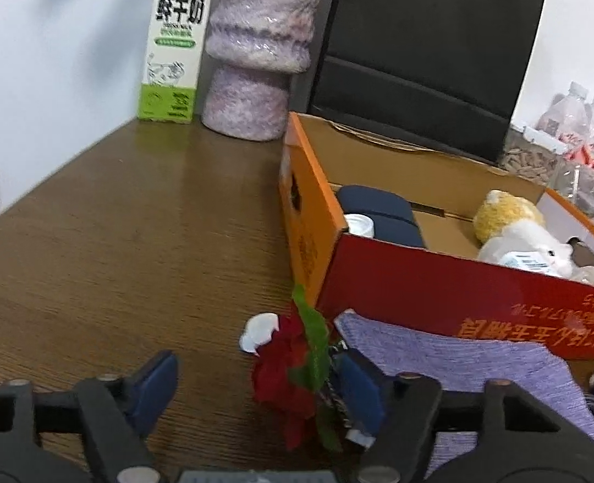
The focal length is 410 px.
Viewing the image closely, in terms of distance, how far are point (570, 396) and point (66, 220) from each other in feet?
1.155

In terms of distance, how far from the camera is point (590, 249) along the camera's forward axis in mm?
362

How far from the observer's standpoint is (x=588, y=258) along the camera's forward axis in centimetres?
36.1

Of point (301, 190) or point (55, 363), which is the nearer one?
point (55, 363)

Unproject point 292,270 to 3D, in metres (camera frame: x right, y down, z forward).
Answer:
(-0.003, 0.020, 0.280)

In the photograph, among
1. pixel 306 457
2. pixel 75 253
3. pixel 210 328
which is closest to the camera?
pixel 306 457

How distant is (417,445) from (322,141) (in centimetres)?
35.5

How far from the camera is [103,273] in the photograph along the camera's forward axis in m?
0.232

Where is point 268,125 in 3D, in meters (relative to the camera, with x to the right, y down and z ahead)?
(-0.035, -0.149, 0.513)

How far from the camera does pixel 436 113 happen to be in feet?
1.599

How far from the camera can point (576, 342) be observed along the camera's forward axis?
0.253m

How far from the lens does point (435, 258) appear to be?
194 mm

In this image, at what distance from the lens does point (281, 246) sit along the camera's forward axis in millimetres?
309

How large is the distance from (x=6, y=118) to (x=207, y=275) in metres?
0.647

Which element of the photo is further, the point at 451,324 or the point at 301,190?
the point at 301,190

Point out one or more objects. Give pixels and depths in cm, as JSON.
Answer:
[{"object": "red artificial rose", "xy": [291, 377], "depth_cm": 14.6}]

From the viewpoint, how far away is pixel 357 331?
18.9 cm

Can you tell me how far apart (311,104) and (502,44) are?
0.266 m
